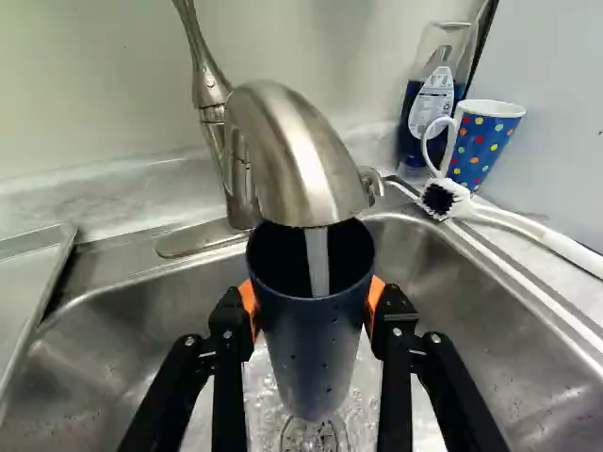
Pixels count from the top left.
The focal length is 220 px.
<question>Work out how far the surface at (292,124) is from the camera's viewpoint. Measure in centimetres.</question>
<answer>approximately 10.5 cm</answer>
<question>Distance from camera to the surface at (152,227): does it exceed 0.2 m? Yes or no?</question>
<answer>yes</answer>
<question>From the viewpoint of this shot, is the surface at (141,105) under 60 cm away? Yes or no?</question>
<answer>yes</answer>
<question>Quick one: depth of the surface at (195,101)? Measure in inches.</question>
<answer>approximately 9.3 in</answer>
